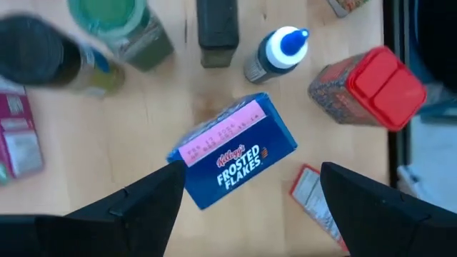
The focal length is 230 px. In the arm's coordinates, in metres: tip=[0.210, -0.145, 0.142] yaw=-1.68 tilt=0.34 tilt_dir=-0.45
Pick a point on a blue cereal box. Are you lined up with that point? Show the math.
Blue cereal box: at (235, 145)
Where the gripper would land: (242, 161)
Error right in the image ≈ -0.004 m
Error up in the image ≈ 0.010 m
Image right, in the arm's axes = (cos(yaw), sin(yaw)) = (cos(-1.68), sin(-1.68)) = (-0.109, -0.994)
Image up, in the arm's axes = (-sin(yaw), cos(yaw)) = (0.994, -0.109)
Move = error right · image right + error up · image up = -0.004 · (-0.109, -0.994) + 0.010 · (0.994, -0.109) = (0.010, 0.003) m
Target = tip + move = (0.210, -0.145) + (0.010, 0.003) = (0.220, -0.142) m
Length of the move = √(0.010² + 0.003²) = 0.010 m
Lined up (within 0.02 m)? 0.010 < 0.02, so yes
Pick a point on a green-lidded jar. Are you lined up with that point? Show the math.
Green-lidded jar: at (119, 21)
Where the gripper would land: (242, 161)
Error right in the image ≈ -0.074 m
Error up in the image ≈ 0.084 m
Image right, in the arm's axes = (cos(yaw), sin(yaw)) = (cos(-1.68), sin(-1.68)) = (-0.109, -0.994)
Image up, in the arm's axes = (-sin(yaw), cos(yaw)) = (0.994, -0.109)
Move = error right · image right + error up · image up = -0.074 · (-0.109, -0.994) + 0.084 · (0.994, -0.109) = (0.092, 0.064) m
Target = tip + move = (0.210, -0.145) + (0.092, 0.064) = (0.302, -0.081) m
Length of the move = √(0.092² + 0.064²) = 0.112 m
Lined up (within 0.02 m)? 0.112 ≥ 0.02, so no
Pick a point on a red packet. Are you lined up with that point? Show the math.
Red packet: at (307, 193)
Where the gripper would land: (242, 161)
Error right in the image ≈ 0.083 m
Error up in the image ≈ -0.050 m
Image right, in the arm's axes = (cos(yaw), sin(yaw)) = (cos(-1.68), sin(-1.68)) = (-0.109, -0.994)
Image up, in the arm's axes = (-sin(yaw), cos(yaw)) = (0.994, -0.109)
Move = error right · image right + error up · image up = 0.083 · (-0.109, -0.994) + (-0.050) · (0.994, -0.109) = (-0.059, -0.077) m
Target = tip + move = (0.210, -0.145) + (-0.059, -0.077) = (0.151, -0.222) m
Length of the move = √((-0.059)² + (-0.077)²) = 0.097 m
Lined up (within 0.02 m)? 0.097 ≥ 0.02, so no
